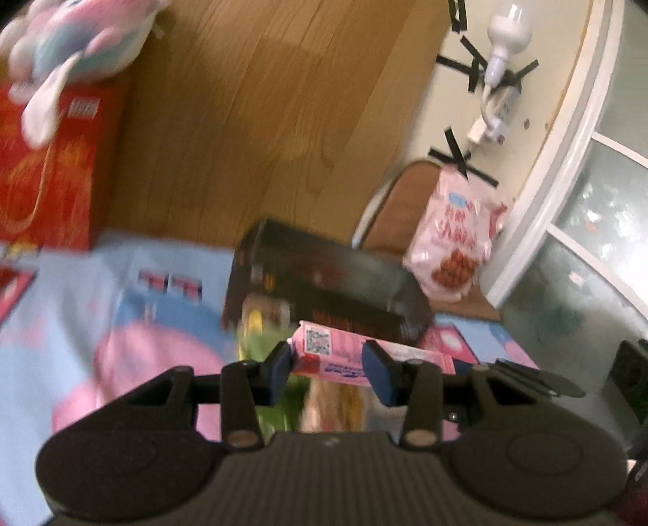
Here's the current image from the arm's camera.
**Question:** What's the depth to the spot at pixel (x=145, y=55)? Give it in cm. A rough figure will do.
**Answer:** 25 cm

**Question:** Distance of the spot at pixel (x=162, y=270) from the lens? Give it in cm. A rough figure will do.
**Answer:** 31 cm

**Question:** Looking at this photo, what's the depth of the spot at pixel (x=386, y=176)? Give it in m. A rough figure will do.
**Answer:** 0.48 m

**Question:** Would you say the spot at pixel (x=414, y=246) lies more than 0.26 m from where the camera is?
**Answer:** yep

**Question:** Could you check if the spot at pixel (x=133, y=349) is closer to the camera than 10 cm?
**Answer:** nope

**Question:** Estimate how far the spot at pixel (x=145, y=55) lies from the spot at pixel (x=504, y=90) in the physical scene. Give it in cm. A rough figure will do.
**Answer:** 57 cm

